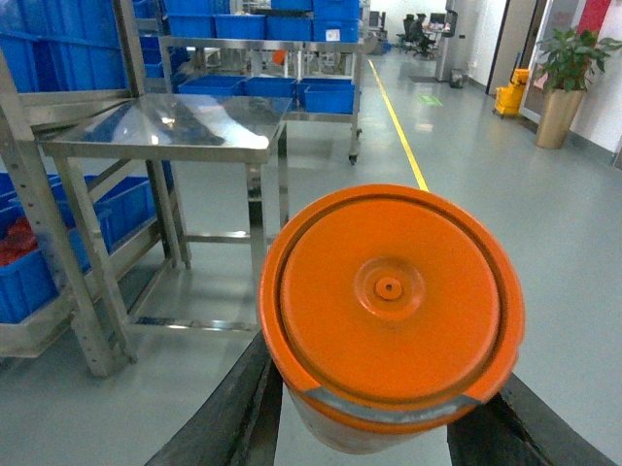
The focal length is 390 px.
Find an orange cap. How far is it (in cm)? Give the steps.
Location: (392, 300)
Edges: (260, 308), (520, 293)
Size in the image = √((520 - 260)² + (308 - 293)²) = 260 px
Actual size ≈ 4.6 cm
Distance = focal length · actual size / size in the image = 390 · 4.6 / 260 = 6.9 cm
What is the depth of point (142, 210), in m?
1.646
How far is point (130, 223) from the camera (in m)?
1.564
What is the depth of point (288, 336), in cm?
6.6
